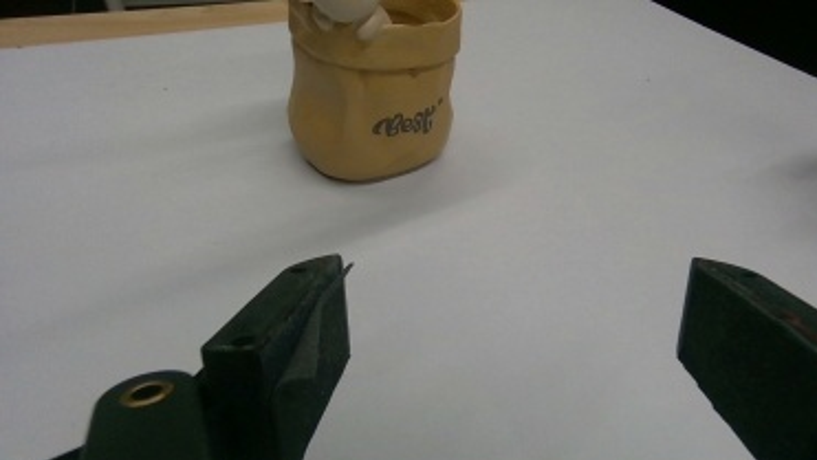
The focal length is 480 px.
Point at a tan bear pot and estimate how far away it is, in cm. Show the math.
Position in the image: (371, 113)
Edge pixels: (291, 90), (450, 90)
Size in pixels = 450 − 291 = 159 px
True size ≈ 7.6 cm
Depth = focal length × true size ÷ size in pixels = 480 × 7.6 ÷ 159 = 22.9 cm
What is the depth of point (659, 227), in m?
0.260
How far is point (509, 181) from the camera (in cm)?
26.7
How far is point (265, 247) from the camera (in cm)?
20.4
